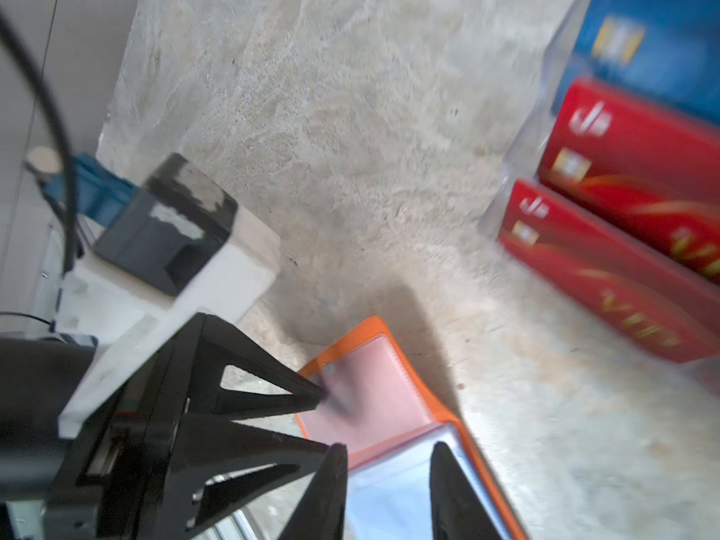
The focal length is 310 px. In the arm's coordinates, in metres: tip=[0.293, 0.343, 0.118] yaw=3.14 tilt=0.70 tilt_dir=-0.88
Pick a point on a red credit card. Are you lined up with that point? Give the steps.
Red credit card: at (687, 320)
Going straight down, the gripper lands at: (459, 385)
Offset right in the image ≈ 0.088 m
Offset up in the image ≈ 0.038 m
Image right, in the arm's axes = (cos(yaw), sin(yaw)) = (cos(3.14), sin(3.14)) = (-1.000, 0.002)
Image up, in the arm's axes = (-sin(yaw), cos(yaw)) = (-0.002, -1.000)
Move = offset right · image right + offset up · image up = 0.088 · (-1.000, 0.002) + 0.038 · (-0.002, -1.000) = (-0.088, -0.038) m
Target = tip + move = (0.293, 0.343) + (-0.088, -0.038) = (0.205, 0.305) m
Length of the move = √((-0.088)² + (-0.038)²) = 0.096 m
Lined up (within 0.02 m)? 0.096 ≥ 0.02, so no
